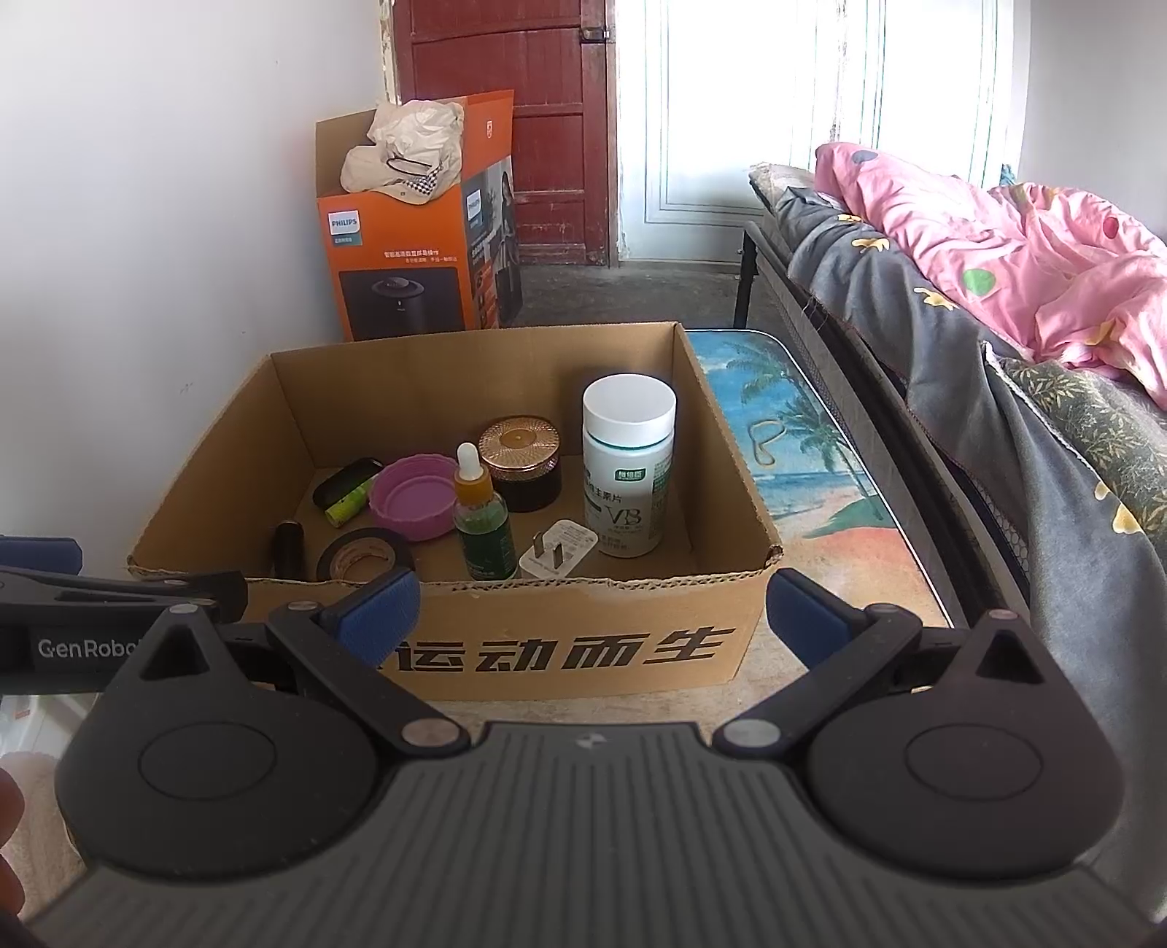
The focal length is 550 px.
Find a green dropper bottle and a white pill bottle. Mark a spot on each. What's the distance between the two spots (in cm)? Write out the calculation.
Green dropper bottle: pixel (482, 522), depth ≈ 29.5 cm
White pill bottle: pixel (629, 467), depth ≈ 29.4 cm
Offset across the image ≈ 8.6 cm
Depth offset = 29.5 - 29.4 = 0.1 cm
Total distance = √(offset across the image² + depth offset²) = √(8.6² + 0.1²) = 8.6 cm
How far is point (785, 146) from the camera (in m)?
1.70
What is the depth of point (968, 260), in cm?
58.7
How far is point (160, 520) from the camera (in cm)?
21.9
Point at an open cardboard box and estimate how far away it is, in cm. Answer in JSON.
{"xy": [570, 650], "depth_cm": 22.7}
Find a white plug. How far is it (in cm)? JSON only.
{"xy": [559, 551], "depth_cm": 27.3}
